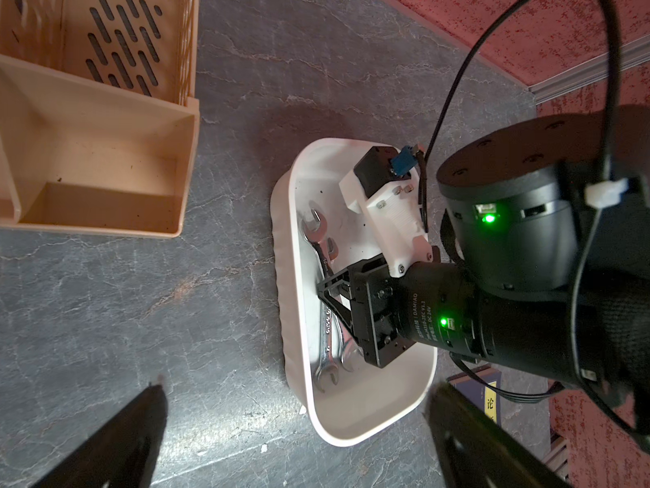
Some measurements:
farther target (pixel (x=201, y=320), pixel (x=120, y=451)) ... pixel (x=201, y=320)
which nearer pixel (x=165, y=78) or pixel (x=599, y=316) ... pixel (x=599, y=316)
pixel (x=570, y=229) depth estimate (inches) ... 5
